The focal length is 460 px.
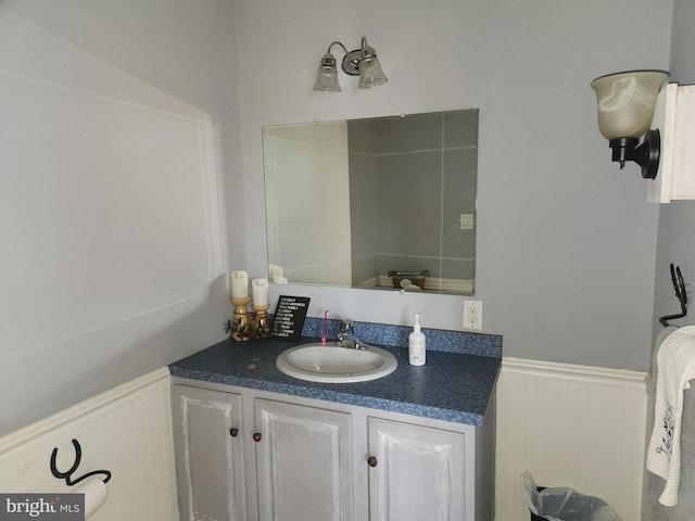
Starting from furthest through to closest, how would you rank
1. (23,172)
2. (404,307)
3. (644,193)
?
1. (404,307)
2. (644,193)
3. (23,172)

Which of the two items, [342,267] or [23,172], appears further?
[342,267]

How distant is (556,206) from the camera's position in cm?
168

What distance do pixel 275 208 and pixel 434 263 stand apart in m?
0.81

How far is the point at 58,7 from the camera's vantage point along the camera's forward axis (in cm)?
140

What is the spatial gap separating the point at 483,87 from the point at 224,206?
120cm

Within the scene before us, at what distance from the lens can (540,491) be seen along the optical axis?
1779 mm

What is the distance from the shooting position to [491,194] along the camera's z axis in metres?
1.78

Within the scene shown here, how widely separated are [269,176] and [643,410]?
178 cm

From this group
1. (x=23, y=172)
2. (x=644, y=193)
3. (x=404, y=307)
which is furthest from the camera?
(x=404, y=307)

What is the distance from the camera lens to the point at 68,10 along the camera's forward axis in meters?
1.43

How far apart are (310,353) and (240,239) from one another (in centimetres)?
65

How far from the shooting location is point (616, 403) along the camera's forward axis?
1.67 meters

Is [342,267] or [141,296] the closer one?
[141,296]

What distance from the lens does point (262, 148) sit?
2.18 m

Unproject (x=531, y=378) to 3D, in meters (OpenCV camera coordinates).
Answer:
(0.70, 0.45, 1.77)

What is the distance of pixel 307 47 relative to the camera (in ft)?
6.59

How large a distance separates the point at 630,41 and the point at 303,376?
5.20 feet

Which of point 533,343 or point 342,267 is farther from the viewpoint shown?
point 342,267

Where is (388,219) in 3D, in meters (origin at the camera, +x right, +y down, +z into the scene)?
(0.17, -0.17, 1.97)

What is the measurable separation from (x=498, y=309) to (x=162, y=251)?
1333 mm

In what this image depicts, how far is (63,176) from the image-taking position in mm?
1425

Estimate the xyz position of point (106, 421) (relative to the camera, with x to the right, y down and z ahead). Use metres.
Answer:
(-0.83, 0.55, 1.59)
